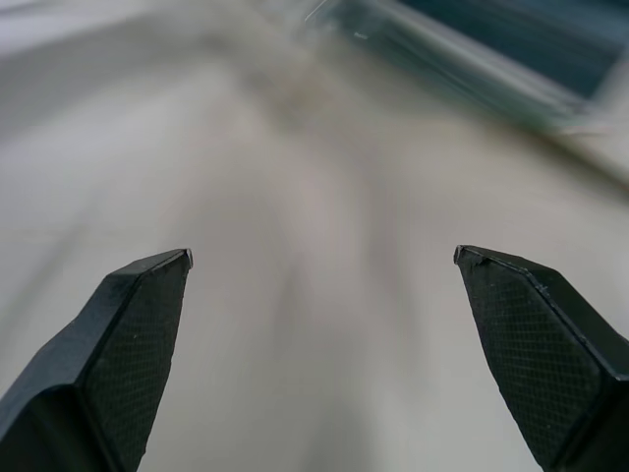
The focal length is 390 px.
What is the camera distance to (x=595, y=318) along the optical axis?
0.063 meters

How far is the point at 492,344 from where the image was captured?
8.5 centimetres

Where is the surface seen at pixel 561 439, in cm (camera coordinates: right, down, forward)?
(4.1, 3.3, 6.2)

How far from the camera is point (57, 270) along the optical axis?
16.6cm

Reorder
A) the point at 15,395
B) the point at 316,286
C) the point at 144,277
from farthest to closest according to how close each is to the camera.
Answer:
the point at 316,286
the point at 144,277
the point at 15,395

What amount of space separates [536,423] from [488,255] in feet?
0.117

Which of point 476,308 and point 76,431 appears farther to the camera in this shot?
point 476,308

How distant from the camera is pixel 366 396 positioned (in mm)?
127

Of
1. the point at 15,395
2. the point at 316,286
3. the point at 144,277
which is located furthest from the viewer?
the point at 316,286

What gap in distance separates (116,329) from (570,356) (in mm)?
74

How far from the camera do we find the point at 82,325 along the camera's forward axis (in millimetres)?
63

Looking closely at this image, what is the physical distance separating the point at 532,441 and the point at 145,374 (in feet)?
0.236

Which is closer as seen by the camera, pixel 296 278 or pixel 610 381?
pixel 610 381

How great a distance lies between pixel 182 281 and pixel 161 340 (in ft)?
0.060

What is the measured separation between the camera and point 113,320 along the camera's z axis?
6.4 cm

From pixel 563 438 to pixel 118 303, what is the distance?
3.04 inches

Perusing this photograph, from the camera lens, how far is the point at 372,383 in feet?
0.430

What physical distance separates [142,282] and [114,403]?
0.84 inches

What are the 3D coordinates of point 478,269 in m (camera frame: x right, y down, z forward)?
(0.040, 0.008, 0.092)

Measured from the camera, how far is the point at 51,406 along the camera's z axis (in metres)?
0.054

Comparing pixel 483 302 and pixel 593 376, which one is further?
pixel 483 302

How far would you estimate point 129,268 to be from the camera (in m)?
0.080

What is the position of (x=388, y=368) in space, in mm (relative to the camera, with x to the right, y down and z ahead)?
(27, 46, 135)
